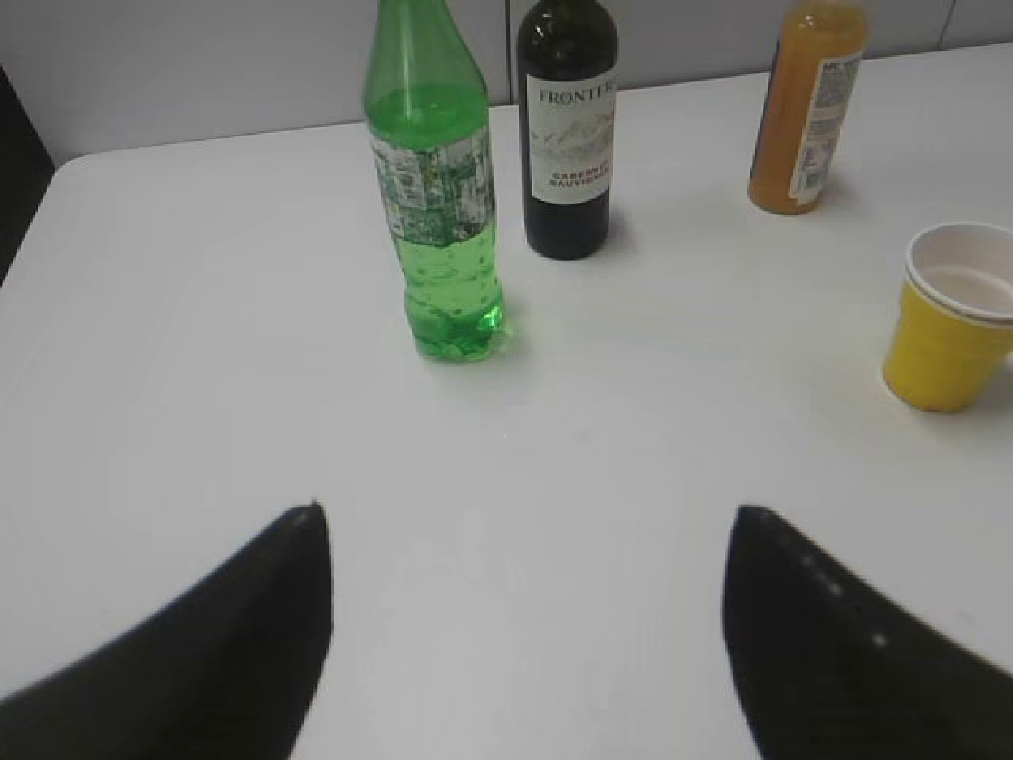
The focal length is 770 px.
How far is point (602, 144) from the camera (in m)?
0.490
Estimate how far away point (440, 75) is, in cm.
36.3
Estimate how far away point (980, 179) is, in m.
0.620
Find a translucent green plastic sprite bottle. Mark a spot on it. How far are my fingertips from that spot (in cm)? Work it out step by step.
Where the fingertips would meet: pixel (525, 567), depth ~ 12.0 cm
Translucent green plastic sprite bottle: pixel (431, 190), depth ~ 39.2 cm
Forward = object depth - fingertip depth = 39.2 - 12.0 = 27.2 cm
Right of the fingertips ~ -4.3 cm
Down from the fingertips ~ -11.7 cm
Distance = sqrt(forward**2 + right**2 + down**2) = sqrt(27.2**2 + (-4.3)**2 + (-11.7)**2) = 29.9 cm
